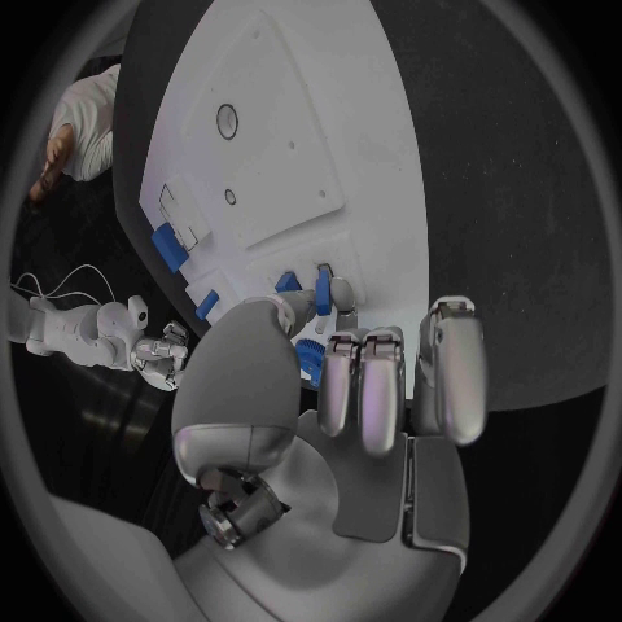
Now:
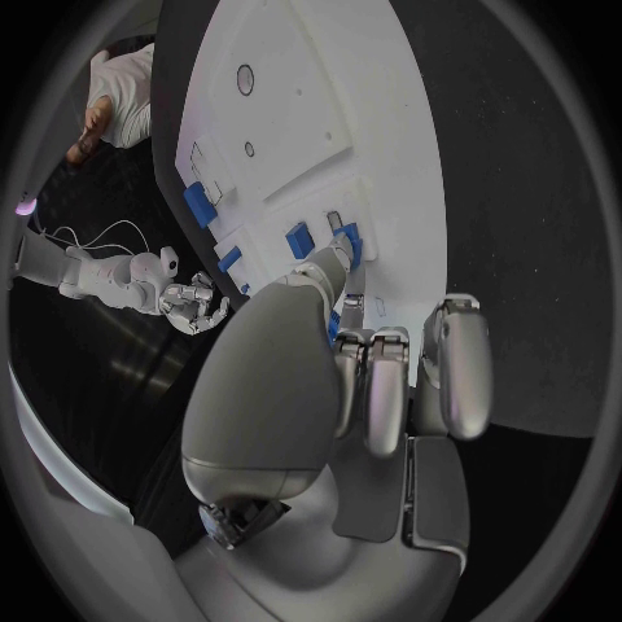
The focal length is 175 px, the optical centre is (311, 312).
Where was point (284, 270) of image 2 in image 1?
hidden
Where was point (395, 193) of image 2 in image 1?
[384, 246]
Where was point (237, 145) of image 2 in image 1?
[216, 191]
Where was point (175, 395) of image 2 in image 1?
[154, 441]
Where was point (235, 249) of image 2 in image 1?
[212, 293]
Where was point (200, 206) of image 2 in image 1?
[170, 250]
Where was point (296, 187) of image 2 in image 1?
[282, 237]
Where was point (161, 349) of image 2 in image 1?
[133, 393]
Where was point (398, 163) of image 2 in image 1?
[389, 221]
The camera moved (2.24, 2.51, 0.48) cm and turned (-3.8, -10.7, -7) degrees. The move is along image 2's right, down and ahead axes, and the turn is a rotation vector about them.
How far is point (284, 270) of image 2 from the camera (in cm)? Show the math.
Same point in image 1: hidden, so can't triangulate
Depth ≈ 23.1 cm
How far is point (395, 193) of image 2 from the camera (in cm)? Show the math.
Same point in image 1: (384, 246)
Lens distortion: too large to triangulate
Depth ≈ 9.6 cm
